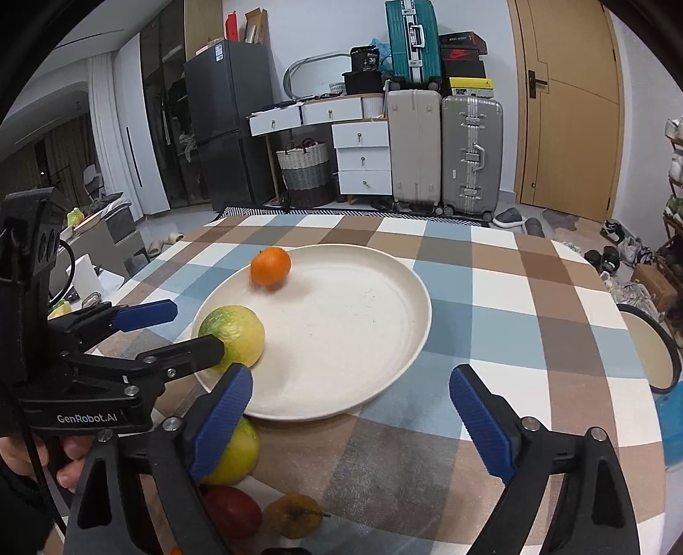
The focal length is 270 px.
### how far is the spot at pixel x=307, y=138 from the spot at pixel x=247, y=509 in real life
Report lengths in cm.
The distance separating the spot at pixel x=247, y=509 and the spot at pixel x=307, y=138 is roughly 227.1 centimeters.

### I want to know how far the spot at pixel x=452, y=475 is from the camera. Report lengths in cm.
From where the picture was taken, the spot at pixel x=452, y=475 is about 11.0 centimeters away.

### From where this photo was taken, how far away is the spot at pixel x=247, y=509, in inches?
From where the picture was taken, the spot at pixel x=247, y=509 is about 3.6 inches away.

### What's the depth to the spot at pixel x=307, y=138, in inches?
The camera sees the spot at pixel x=307, y=138 at a depth of 77.7 inches.

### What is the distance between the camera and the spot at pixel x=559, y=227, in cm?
The depth of the spot at pixel x=559, y=227 is 131.8 centimeters.

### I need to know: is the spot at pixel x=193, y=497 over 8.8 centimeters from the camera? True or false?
False

